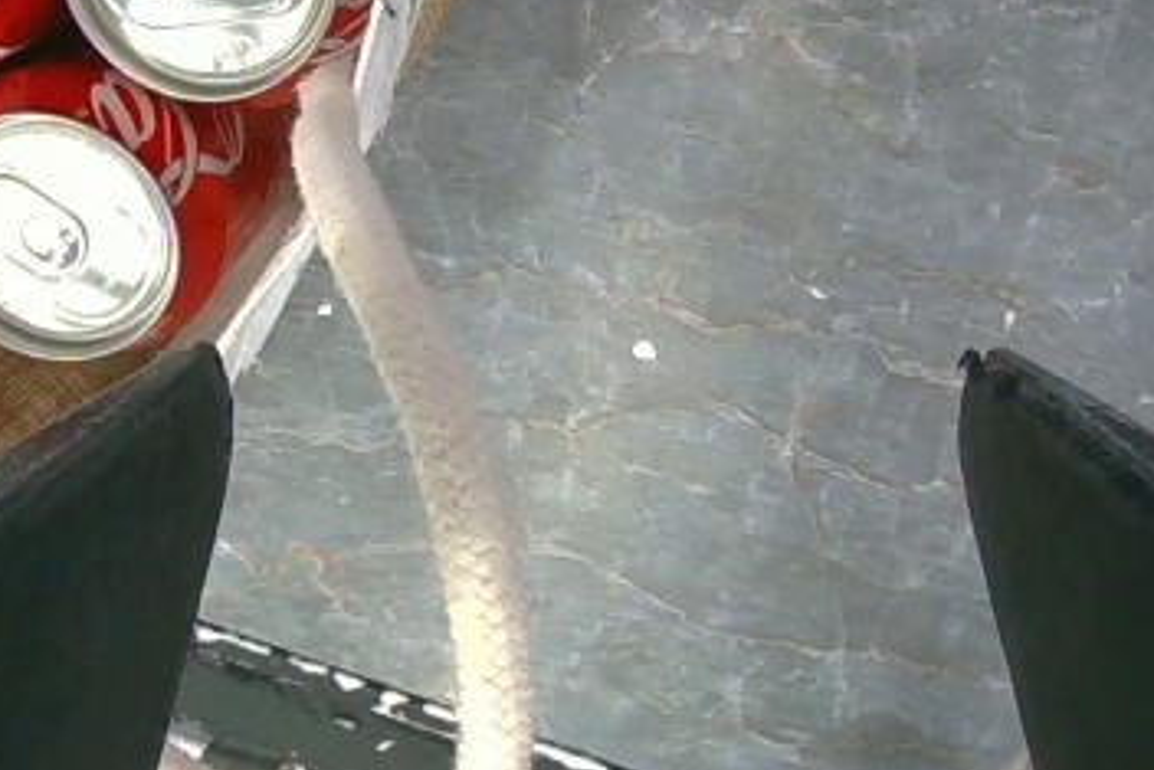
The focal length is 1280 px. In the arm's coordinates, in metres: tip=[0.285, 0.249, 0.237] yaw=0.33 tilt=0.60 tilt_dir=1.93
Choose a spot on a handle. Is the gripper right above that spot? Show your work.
Handle: pixel (427, 443)
Going straight down, the gripper lands at: (610, 83)
Gap right in the image ≈ -0.020 m
Gap up in the image ≈ -0.009 m
Image right, in the arm's axes = (cos(yaw), sin(yaw)) = (cos(0.33), sin(0.33)) = (0.946, 0.324)
Image up, in the arm's axes = (-sin(yaw), cos(yaw)) = (-0.324, 0.946)
Move = gap right · image right + gap up · image up = -0.020 · (0.946, 0.324) + (-0.009) · (-0.324, 0.946) = (-0.016, -0.015) m
Goal = tip + move = (0.285, 0.249) + (-0.016, -0.015) = (0.269, 0.234) m
Length of the move = √((-0.016)² + (-0.015)²) = 0.022 m
Lined up (within 0.02 m)? 0.022 ≥ 0.02, so no
